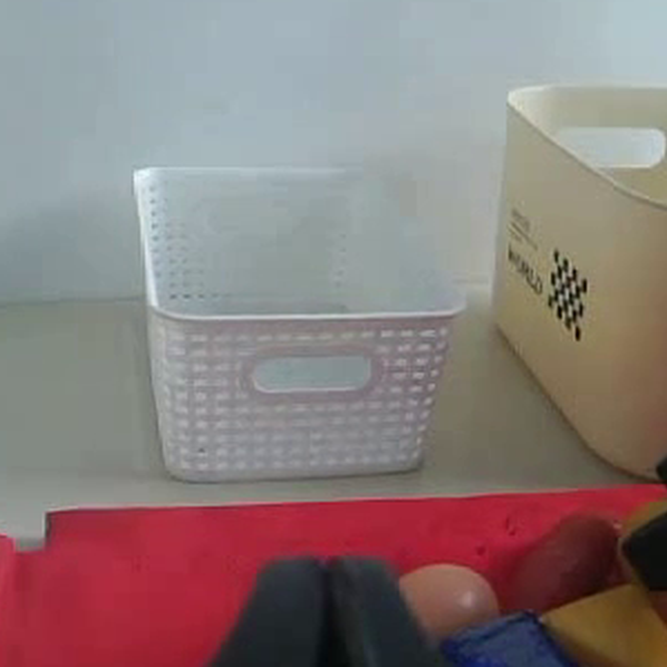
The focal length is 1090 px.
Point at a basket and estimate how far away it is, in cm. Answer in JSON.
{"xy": [351, 349], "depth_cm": 48.9}
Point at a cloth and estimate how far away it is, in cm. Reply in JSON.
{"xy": [101, 623], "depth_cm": 41.1}
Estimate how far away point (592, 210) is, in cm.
52.7
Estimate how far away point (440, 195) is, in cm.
72.4
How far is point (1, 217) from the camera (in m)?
0.648
